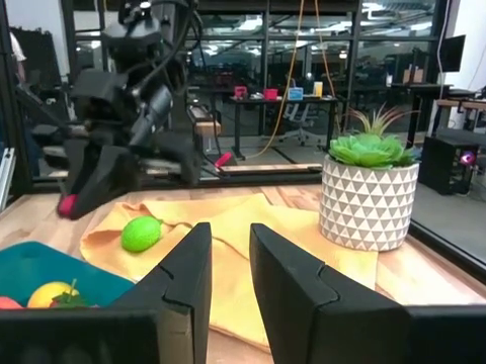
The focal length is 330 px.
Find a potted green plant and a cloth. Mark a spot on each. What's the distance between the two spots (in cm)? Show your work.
Potted green plant: pixel (372, 165), depth ≈ 45.2 cm
Cloth: pixel (232, 212), depth ≈ 57.7 cm
Gap in the image plane ≈ 19.8 cm
Depth gap = 57.7 − 45.2 = 12.5 cm
Distance = √(gap in the image plane² + depth gap²) = √(19.8² + 12.5²) = 23.4 cm
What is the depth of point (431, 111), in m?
3.653
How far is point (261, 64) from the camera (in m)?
4.509
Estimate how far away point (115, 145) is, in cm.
31.9
